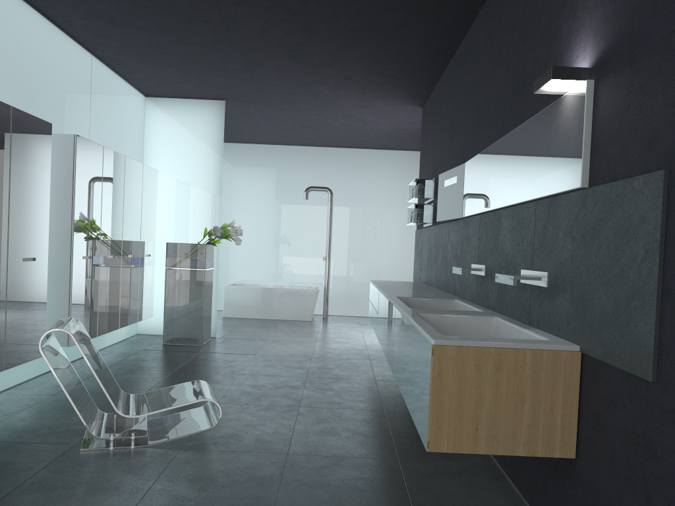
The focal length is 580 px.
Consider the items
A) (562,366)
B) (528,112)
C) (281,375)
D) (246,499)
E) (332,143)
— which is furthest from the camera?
(332,143)

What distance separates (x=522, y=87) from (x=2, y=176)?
410cm

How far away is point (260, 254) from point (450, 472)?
9.59 m

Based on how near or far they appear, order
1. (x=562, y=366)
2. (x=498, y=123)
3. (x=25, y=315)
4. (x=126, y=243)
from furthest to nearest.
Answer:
(x=126, y=243)
(x=25, y=315)
(x=498, y=123)
(x=562, y=366)

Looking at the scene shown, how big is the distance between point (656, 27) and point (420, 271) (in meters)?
6.22

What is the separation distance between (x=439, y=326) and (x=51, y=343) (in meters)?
2.87

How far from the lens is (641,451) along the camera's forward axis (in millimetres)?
2293

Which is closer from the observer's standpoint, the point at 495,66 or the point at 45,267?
the point at 495,66

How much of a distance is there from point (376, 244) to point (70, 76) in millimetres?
7737

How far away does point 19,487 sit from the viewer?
348cm

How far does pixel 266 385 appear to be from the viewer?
6.30 m

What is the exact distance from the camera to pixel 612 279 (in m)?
2.56

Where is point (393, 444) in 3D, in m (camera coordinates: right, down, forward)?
(0.44, 1.40, 4.57)

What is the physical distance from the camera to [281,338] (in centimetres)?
960

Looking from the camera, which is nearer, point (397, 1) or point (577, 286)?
point (577, 286)

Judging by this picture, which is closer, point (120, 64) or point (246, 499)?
point (246, 499)

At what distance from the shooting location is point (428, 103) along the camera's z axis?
8.55 m

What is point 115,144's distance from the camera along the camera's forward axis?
319 inches

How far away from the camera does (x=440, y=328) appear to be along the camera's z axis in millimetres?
4078

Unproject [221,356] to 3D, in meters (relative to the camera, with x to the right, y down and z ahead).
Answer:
(-1.56, 1.22, 7.86)

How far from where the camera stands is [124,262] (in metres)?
7.55

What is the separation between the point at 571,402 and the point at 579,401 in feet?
0.17

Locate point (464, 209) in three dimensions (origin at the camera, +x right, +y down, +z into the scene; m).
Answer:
(1.21, -0.54, 5.59)
